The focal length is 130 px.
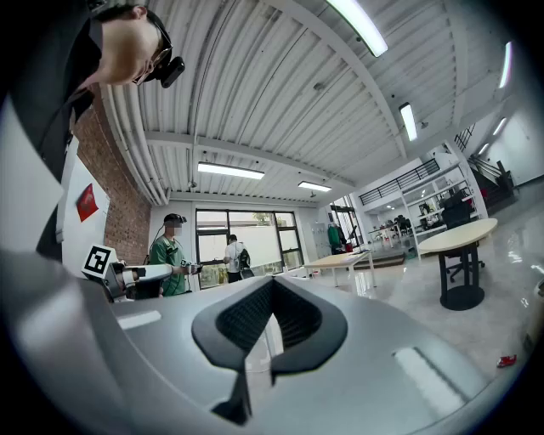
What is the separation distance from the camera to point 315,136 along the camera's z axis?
6.730ft

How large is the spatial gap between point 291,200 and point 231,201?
2.250 metres

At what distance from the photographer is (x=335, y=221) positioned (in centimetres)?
558.9

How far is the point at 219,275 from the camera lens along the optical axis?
3.179 m

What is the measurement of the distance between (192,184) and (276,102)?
1972 millimetres

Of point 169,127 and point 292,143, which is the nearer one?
point 169,127

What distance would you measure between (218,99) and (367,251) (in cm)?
331.3

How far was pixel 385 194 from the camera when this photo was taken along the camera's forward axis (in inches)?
186.38

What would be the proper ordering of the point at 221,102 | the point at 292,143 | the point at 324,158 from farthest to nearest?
the point at 324,158
the point at 292,143
the point at 221,102

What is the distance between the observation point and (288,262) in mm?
4395

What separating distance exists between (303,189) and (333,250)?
300.6 centimetres

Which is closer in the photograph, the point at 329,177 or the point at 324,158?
the point at 324,158

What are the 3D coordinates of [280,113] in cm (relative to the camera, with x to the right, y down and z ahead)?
(8.3, -141.9, 154.8)

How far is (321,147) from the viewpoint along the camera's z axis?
2345 millimetres

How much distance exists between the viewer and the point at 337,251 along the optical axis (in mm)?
4937

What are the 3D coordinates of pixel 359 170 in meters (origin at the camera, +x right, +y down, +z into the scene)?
(2.580, -1.299, 3.365)

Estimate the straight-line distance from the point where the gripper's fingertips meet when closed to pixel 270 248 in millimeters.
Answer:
4294

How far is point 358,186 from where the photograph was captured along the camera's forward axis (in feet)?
13.064

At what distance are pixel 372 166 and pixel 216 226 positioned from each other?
16.518 ft

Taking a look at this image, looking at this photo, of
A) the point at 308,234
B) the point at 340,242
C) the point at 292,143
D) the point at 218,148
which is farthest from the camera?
the point at 340,242

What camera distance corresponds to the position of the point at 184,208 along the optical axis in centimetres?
306.6

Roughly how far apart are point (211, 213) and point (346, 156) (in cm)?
393.2

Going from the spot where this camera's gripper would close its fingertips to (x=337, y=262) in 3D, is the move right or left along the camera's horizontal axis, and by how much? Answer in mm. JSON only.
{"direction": "right", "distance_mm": 988}

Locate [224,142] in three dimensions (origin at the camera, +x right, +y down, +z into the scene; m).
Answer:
(-0.810, -1.143, 1.831)

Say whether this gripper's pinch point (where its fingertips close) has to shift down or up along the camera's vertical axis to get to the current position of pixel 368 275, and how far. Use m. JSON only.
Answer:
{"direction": "down", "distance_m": 1.532}

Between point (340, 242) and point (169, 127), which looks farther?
point (340, 242)

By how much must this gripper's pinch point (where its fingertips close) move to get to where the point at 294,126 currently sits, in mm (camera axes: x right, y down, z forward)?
(315, -1430, 1678)
